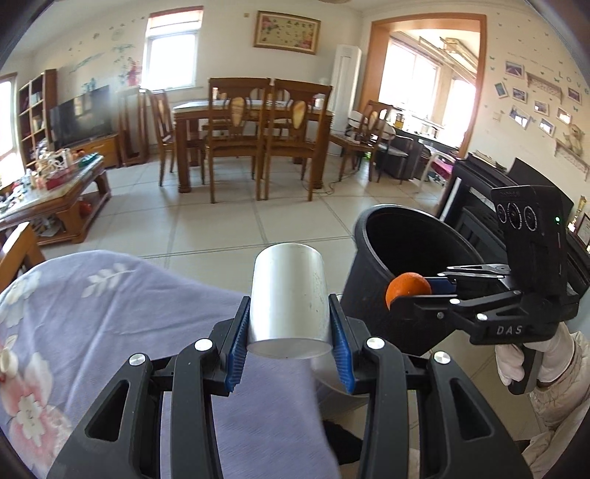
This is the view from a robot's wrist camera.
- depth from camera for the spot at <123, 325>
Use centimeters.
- 15.6 cm
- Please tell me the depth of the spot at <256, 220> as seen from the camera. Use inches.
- 63.6 in
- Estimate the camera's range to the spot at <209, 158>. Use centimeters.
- 157.9 cm
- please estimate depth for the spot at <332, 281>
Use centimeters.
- 125.3 cm
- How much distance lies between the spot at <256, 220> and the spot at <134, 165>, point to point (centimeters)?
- 215.3 cm
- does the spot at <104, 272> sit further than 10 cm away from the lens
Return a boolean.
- true
